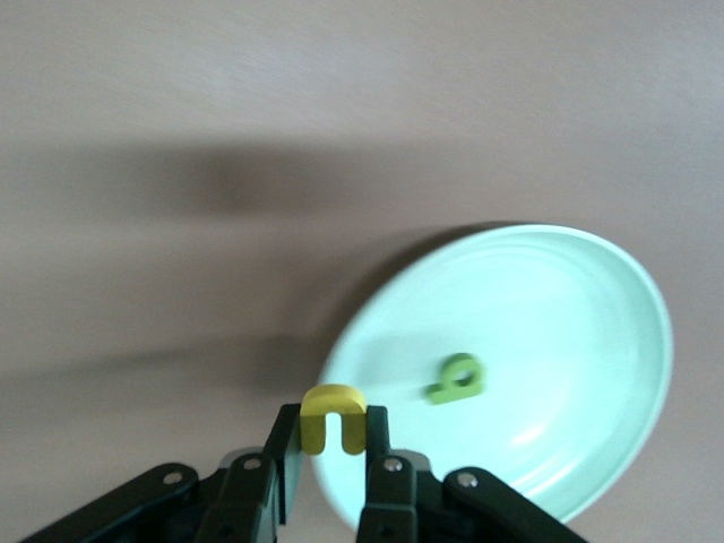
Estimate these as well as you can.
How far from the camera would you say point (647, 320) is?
9.5 inches

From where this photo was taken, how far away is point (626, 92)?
8.5 inches

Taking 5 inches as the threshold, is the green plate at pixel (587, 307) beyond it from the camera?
Yes

